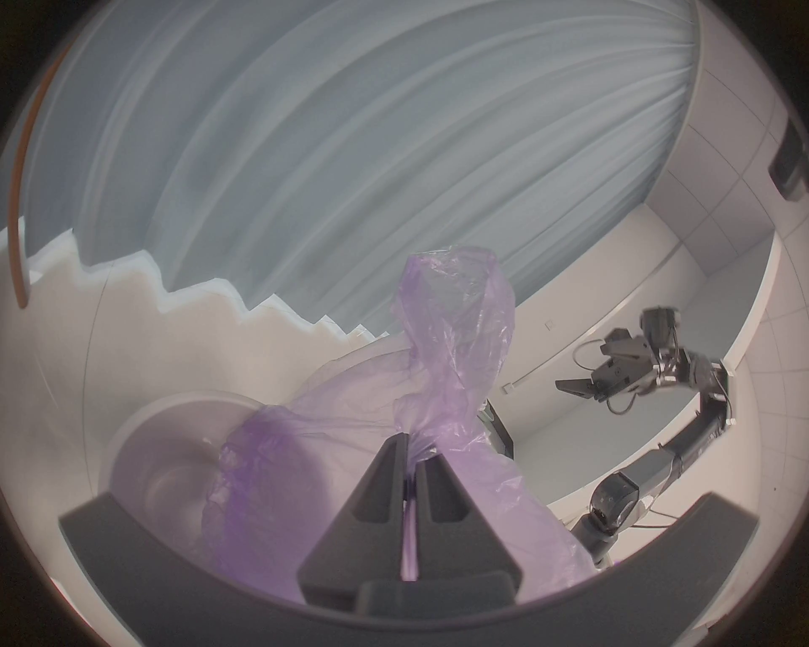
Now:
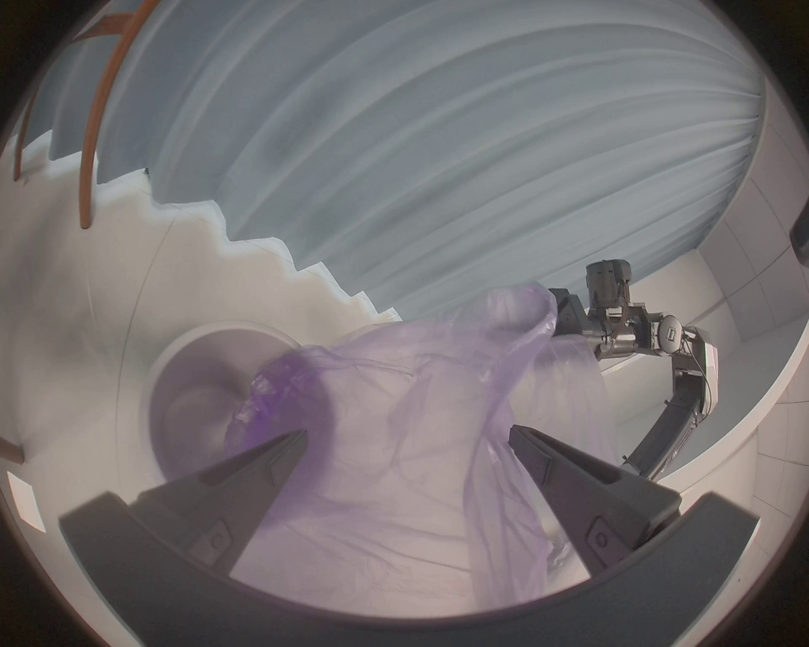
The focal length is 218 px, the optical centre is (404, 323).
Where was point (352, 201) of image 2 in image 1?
[293, 221]
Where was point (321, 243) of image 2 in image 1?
[269, 274]
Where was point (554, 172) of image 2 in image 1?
[499, 154]
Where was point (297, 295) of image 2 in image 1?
[255, 336]
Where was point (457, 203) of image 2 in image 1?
[406, 203]
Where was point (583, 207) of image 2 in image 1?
[532, 185]
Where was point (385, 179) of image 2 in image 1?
[325, 191]
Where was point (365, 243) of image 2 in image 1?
[316, 265]
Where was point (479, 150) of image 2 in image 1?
[421, 142]
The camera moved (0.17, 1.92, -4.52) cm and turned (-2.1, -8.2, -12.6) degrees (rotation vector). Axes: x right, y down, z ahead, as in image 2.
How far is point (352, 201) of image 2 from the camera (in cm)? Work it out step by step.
In image 1: (293, 221)
Lens distortion: too large to triangulate
Depth: about 46.3 cm
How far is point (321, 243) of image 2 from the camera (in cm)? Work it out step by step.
In image 1: (269, 274)
Lens distortion: too large to triangulate
Depth: about 52.6 cm
